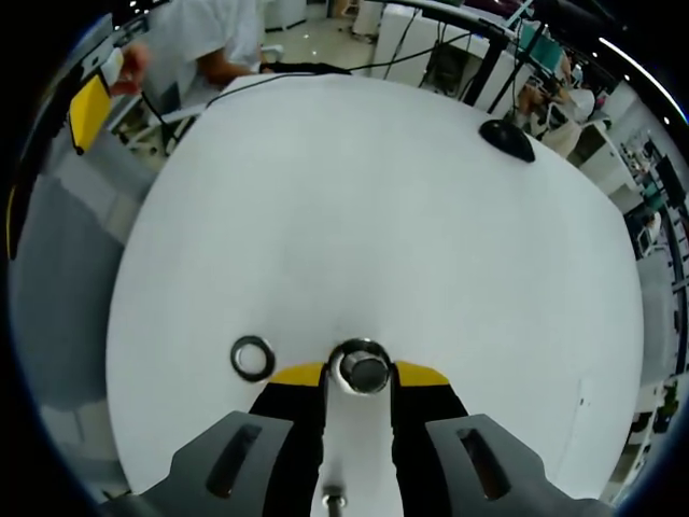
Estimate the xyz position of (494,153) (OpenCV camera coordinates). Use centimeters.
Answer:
(19.9, -15.4, 24.7)

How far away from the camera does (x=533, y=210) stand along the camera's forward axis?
221mm

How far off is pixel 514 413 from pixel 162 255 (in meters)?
0.365

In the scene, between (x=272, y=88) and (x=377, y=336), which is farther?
(x=272, y=88)

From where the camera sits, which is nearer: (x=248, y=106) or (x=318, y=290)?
(x=318, y=290)

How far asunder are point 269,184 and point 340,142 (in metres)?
0.088

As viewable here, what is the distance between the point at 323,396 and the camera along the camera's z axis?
0.077 m

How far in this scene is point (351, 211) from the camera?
189 millimetres

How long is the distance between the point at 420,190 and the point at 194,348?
0.243 metres

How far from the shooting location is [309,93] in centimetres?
25.1

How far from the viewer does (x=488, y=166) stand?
0.765ft

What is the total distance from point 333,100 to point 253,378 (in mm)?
319

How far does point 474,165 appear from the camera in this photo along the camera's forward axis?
23.0 cm

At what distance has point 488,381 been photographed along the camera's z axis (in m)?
0.151

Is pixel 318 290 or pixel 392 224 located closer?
pixel 318 290

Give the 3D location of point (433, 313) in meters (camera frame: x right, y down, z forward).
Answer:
(0.063, 0.039, 0.167)

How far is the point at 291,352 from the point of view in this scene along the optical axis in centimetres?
14.8
